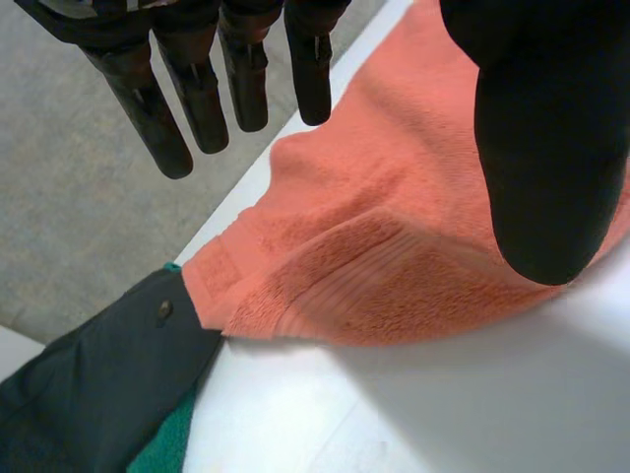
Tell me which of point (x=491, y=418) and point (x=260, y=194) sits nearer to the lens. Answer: point (x=491, y=418)
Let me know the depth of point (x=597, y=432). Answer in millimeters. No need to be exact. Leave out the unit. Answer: 128
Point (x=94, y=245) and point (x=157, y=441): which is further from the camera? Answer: point (x=94, y=245)
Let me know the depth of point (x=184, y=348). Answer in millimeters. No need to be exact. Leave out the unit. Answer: 314
